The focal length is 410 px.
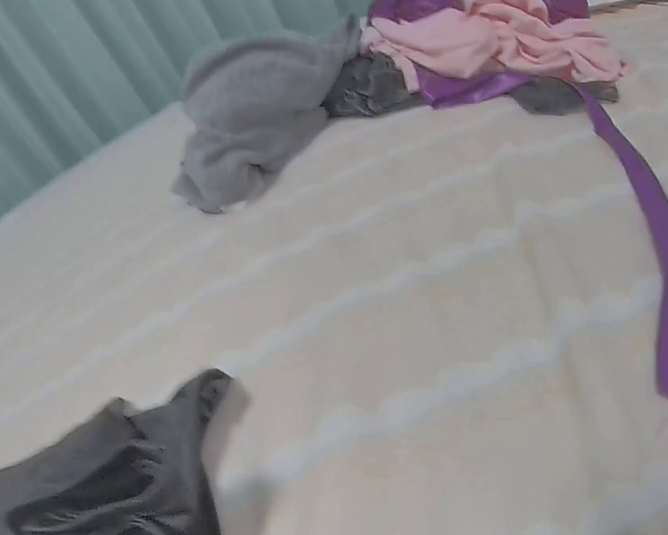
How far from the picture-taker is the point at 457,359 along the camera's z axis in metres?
0.173

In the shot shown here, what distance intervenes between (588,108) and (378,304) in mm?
252

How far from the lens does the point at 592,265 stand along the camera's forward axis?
0.623 feet

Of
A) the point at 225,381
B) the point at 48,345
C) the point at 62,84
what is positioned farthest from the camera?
the point at 62,84

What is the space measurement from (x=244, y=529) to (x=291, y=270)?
16.2cm

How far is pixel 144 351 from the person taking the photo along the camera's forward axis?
0.258m

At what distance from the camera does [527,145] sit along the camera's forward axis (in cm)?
29.8

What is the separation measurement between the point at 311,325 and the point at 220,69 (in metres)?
0.327

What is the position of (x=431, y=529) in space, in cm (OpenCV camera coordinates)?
(3.6, 8.6, 11.9)

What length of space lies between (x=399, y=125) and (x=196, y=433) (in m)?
0.335

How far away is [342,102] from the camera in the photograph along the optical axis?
0.461 m

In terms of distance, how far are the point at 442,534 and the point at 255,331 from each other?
15.2cm

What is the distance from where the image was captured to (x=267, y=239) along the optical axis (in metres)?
0.309

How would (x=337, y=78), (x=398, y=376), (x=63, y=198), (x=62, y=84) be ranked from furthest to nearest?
(x=62, y=84)
(x=63, y=198)
(x=337, y=78)
(x=398, y=376)

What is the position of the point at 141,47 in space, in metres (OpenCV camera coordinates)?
(-0.637, -0.802, 1.338)

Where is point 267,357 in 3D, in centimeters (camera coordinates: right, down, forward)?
(-3.5, 4.7, 21.3)

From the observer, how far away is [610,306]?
168mm

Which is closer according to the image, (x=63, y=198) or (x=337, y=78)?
(x=337, y=78)

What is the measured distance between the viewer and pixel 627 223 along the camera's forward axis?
206mm

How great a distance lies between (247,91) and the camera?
0.391m

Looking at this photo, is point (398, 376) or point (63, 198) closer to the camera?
point (398, 376)

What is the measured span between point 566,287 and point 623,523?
0.110 m
